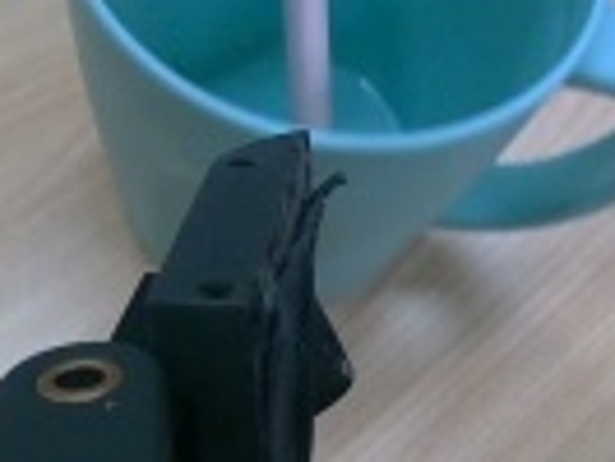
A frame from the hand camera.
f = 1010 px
which one closer to camera, point column 460, row 418 or point column 335, row 168? Return JSON.
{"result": "point column 335, row 168"}
which one closer to camera, point column 603, row 302 or point column 228, row 404? Return JSON.
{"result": "point column 228, row 404"}
which one closer to camera, point column 594, row 122 or point column 362, row 441? Return JSON.
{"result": "point column 362, row 441"}
Quick one: depth of point column 446, row 376? Answer in mm. Return JSON.
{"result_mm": 234}
